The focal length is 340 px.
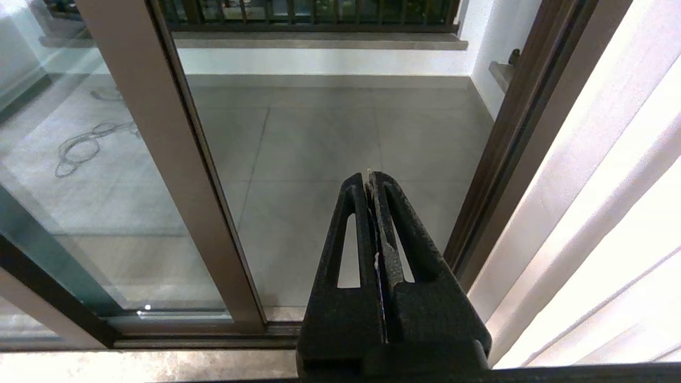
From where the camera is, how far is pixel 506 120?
55.4cm

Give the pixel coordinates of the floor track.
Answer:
(206, 342)

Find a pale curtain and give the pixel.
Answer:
(601, 213)
